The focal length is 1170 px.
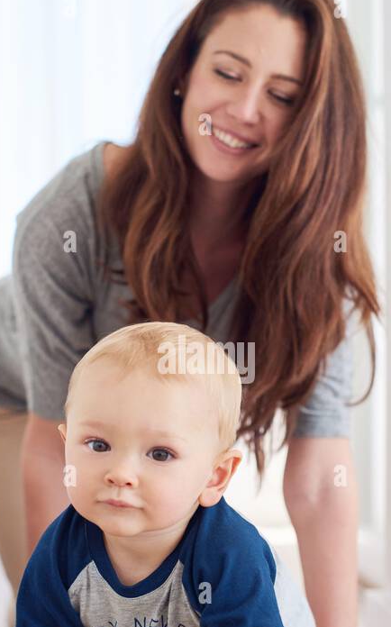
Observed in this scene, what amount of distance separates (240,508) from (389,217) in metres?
2.11

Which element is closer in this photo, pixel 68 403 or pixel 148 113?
pixel 68 403

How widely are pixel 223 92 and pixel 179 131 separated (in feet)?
0.32

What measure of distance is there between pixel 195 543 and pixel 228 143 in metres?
0.56

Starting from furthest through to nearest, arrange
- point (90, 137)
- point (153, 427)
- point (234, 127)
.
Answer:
1. point (90, 137)
2. point (234, 127)
3. point (153, 427)

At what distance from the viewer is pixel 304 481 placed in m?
1.42

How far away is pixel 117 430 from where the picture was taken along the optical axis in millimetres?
966

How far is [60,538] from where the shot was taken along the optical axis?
107 centimetres

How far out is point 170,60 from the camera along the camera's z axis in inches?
58.0

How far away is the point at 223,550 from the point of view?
3.33 feet

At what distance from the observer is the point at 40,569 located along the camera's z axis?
1063mm

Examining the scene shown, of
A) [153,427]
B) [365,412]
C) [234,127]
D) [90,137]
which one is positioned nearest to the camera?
[153,427]

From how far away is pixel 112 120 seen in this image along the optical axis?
3921mm

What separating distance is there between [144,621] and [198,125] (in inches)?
24.8

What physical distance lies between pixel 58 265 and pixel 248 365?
27 cm

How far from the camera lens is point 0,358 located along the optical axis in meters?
1.79

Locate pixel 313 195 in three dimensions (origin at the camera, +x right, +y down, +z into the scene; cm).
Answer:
(14, -14, 140)

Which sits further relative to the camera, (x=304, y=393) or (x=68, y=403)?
(x=304, y=393)

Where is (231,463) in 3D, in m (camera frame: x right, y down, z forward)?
(0.03, 0.13, 1.04)

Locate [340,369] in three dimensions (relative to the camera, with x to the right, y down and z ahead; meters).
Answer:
(0.18, 0.07, 1.46)

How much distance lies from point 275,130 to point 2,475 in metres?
0.77

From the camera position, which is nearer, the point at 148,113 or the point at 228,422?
the point at 228,422

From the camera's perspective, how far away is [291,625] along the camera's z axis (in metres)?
1.13
